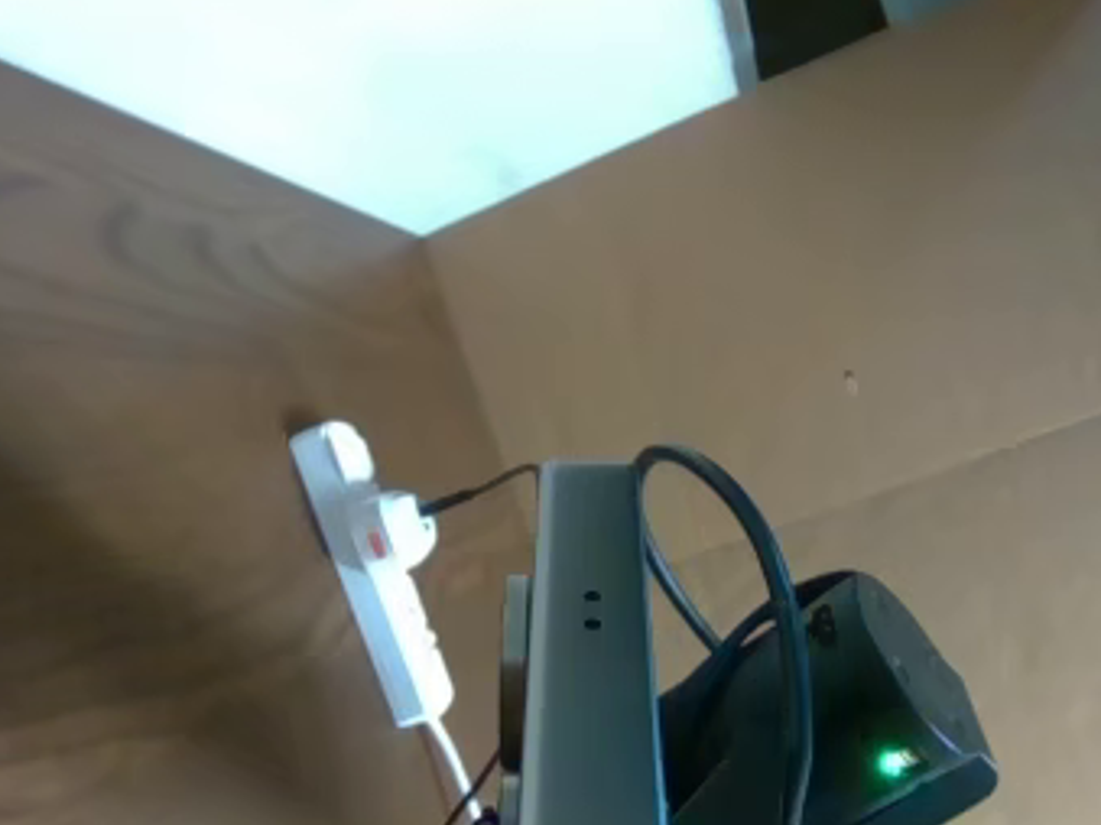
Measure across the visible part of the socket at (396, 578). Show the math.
Actual span ≈ 20.7 cm
Edges: (334, 420), (448, 707)
Apparent span = √((448 - 334)² + (707 - 420)²) = 309 px
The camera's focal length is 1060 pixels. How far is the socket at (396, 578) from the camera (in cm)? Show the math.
Distance from the camera = focal length · actual span / apparent span = 1060 · 20.7 / 309 = 71.0 cm
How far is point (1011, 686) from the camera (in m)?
1.02
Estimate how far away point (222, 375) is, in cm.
63.8
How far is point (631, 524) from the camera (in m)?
0.12
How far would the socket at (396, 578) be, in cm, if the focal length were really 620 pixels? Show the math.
Distance from the camera = focal length · actual span / apparent span = 620 · 20.7 / 309 = 41.5 cm
